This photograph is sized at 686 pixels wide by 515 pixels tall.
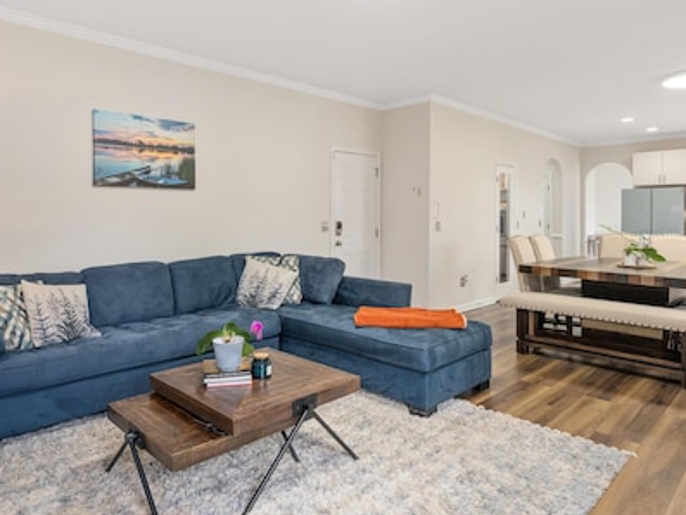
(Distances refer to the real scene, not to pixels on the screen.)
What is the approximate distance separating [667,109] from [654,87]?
4.47 ft

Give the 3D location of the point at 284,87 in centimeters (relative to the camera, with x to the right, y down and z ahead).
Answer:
(-61, -174, 474)

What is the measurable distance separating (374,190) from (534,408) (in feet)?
10.8

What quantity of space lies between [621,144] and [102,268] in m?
8.65

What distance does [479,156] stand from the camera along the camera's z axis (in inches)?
246

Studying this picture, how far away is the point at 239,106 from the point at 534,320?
332cm

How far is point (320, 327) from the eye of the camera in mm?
3446

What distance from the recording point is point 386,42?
144 inches

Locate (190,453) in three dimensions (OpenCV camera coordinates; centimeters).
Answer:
(-56, 70, 178)

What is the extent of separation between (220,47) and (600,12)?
2743mm

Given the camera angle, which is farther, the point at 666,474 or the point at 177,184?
the point at 177,184

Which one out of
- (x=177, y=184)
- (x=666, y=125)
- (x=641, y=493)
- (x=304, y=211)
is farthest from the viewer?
(x=666, y=125)

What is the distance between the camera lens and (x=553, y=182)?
855 centimetres

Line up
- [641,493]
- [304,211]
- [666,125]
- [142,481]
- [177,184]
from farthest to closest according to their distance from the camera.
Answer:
[666,125] > [304,211] > [177,184] > [641,493] > [142,481]

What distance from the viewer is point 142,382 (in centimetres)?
299

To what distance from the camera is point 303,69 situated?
4.39 meters

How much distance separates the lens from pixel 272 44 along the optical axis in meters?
3.67

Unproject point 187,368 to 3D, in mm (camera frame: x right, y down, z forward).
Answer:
(-793, 554, 2448)

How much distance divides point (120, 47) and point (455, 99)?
3652mm

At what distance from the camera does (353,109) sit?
5517 mm

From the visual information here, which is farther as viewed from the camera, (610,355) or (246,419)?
(610,355)

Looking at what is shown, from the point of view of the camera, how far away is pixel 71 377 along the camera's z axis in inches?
105

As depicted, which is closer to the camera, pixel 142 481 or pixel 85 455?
pixel 142 481
